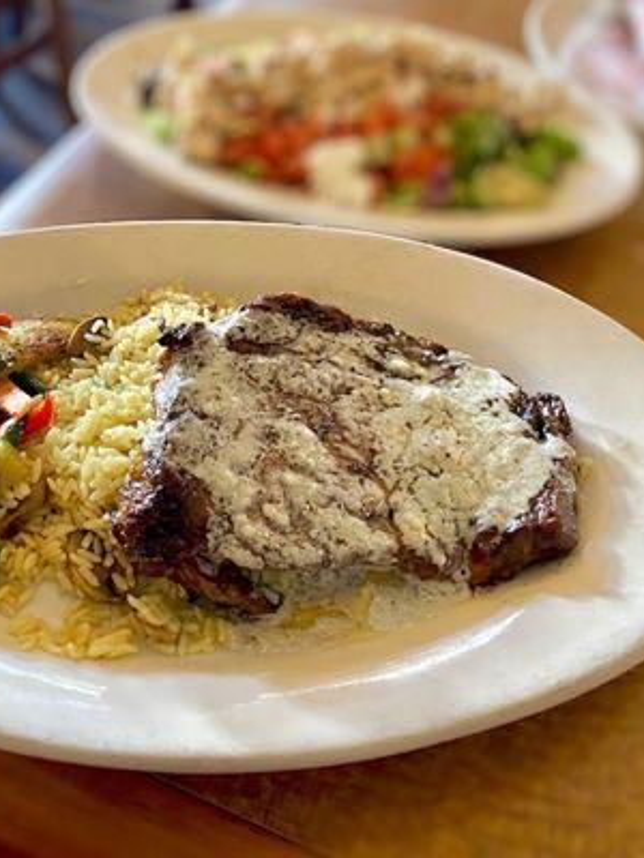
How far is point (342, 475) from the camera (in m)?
0.322
